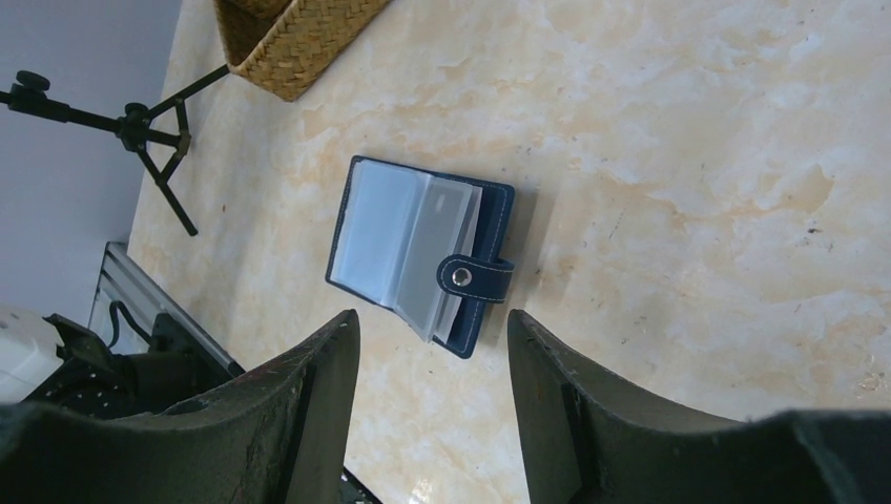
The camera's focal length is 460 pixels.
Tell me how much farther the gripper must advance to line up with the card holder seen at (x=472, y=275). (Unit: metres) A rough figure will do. 0.06
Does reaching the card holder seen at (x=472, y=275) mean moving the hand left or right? right
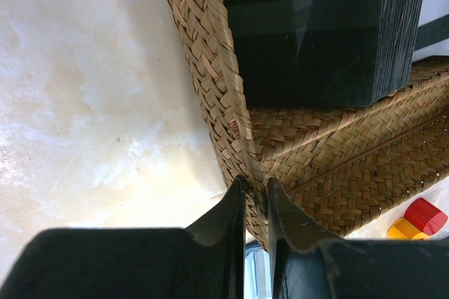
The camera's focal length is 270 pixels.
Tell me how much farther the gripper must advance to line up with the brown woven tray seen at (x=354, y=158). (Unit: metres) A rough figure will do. 0.06
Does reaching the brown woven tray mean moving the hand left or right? right
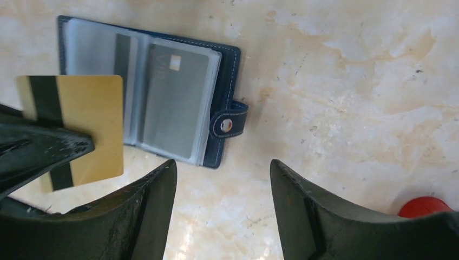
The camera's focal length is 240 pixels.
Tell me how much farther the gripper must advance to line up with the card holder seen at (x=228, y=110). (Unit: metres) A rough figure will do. 0.04
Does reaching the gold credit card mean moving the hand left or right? left
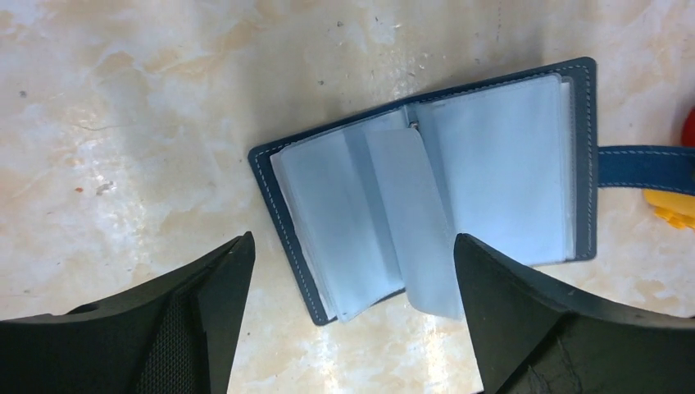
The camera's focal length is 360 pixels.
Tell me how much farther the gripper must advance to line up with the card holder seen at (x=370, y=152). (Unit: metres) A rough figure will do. 0.04
